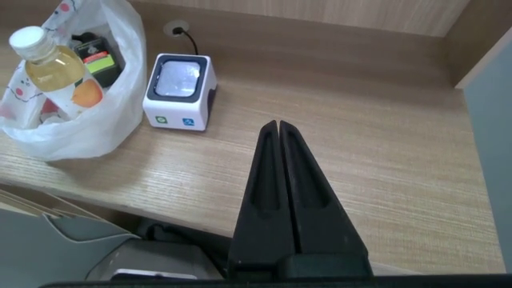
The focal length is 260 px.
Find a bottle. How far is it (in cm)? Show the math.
Position in the image: (59, 75)
Endpoints: (35, 84), (74, 53)
Apparent size = sqrt((74 - 35)^2 + (84 - 53)^2) = 50 px
True size: about 6.2 cm
Distance = focal length * true size / apparent size = 260 * 6.2 / 50 = 32.2 cm
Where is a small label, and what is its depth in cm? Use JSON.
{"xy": [161, 119], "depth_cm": 44.5}
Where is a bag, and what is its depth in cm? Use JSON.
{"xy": [52, 139], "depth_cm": 33.9}
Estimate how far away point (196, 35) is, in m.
0.593
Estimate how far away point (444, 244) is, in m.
0.368
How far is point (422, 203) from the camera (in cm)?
40.0
